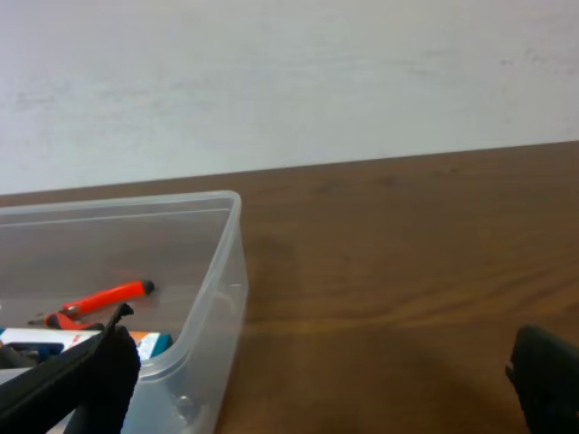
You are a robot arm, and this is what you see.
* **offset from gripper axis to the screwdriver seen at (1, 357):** 21.3 centimetres left and 12.2 centimetres down
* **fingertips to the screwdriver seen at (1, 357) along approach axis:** 12.1 centimetres
